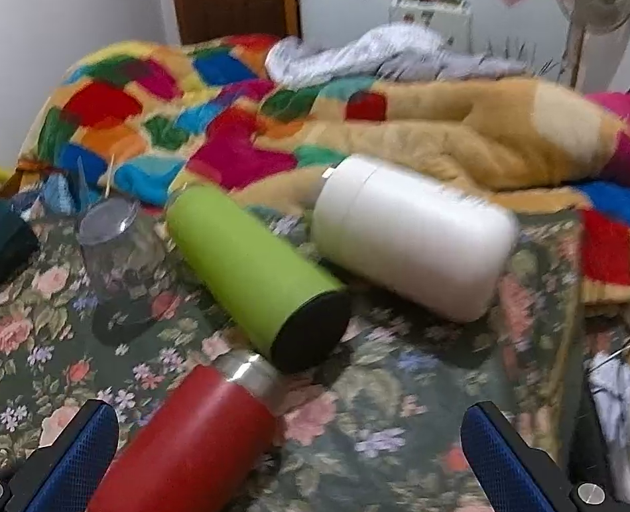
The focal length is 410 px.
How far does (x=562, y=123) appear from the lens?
53.9 cm

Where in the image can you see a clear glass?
(113, 251)

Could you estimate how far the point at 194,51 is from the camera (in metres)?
1.018

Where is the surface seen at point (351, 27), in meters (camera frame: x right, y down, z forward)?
(0.208, -1.194, 1.899)

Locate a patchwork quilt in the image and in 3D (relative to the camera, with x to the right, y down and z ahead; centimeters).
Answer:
(140,119), at (-34.9, -28.6, 75.0)

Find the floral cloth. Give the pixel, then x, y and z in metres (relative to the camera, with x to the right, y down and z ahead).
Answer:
(398, 490), at (0.051, 0.134, 0.206)

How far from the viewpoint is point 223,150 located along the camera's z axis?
63.0cm

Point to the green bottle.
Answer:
(259,278)

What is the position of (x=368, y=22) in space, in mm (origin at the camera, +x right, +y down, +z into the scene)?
(292, -1210, 1870)

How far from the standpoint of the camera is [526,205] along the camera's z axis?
0.529m

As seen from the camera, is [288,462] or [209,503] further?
[288,462]

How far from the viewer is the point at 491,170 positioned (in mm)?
579

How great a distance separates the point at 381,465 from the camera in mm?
218

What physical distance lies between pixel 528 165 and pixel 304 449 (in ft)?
1.792

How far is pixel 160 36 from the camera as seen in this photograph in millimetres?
2471

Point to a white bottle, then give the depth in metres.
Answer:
[415, 238], 0.256 metres

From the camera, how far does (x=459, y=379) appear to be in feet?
0.841

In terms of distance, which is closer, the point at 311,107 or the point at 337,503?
the point at 337,503

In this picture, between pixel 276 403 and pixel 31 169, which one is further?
pixel 31 169

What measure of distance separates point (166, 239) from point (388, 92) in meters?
0.536

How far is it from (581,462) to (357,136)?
0.576 metres

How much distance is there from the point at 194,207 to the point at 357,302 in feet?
0.476
